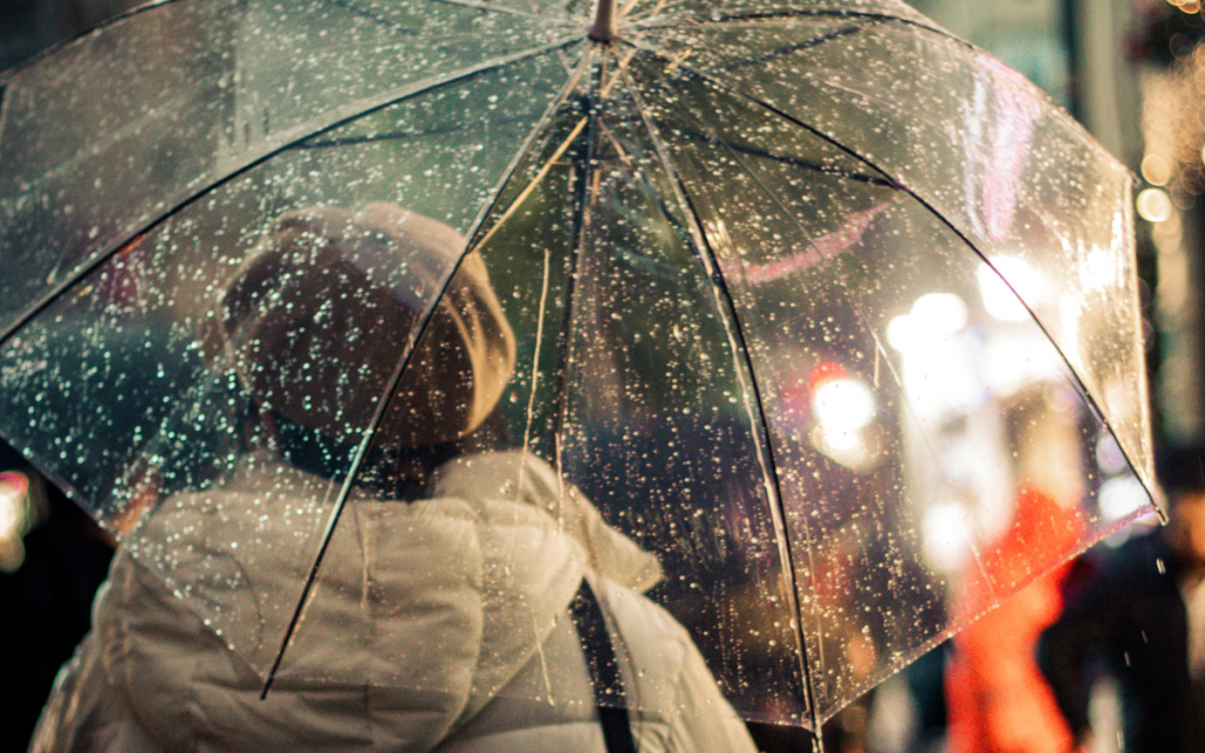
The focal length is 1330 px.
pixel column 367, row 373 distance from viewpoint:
87 centimetres
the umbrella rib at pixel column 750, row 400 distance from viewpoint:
93 centimetres
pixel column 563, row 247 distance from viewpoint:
91 centimetres
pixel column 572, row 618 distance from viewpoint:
92 centimetres
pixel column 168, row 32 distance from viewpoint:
103 centimetres
